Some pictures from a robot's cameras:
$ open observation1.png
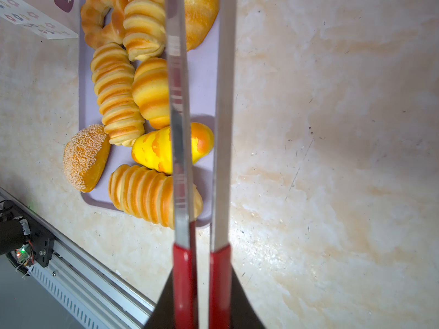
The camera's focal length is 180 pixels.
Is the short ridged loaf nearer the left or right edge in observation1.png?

left

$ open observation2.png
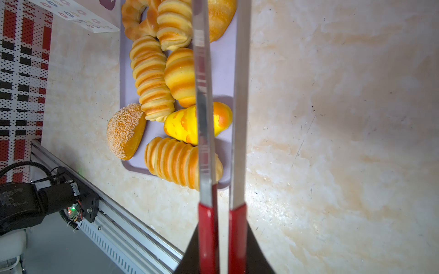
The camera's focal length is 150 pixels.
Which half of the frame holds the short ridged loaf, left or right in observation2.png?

left

